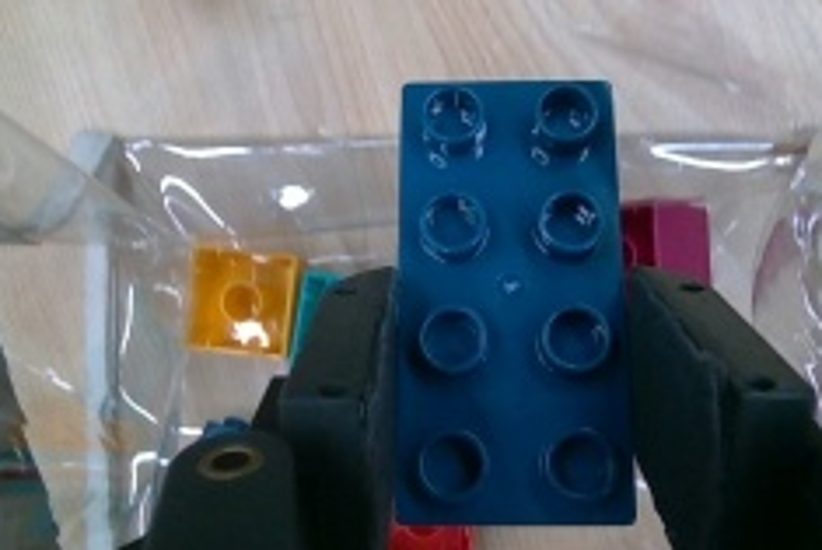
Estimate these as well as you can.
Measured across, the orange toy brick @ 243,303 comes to 33 millimetres.
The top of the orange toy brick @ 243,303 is 24 millimetres above the table.
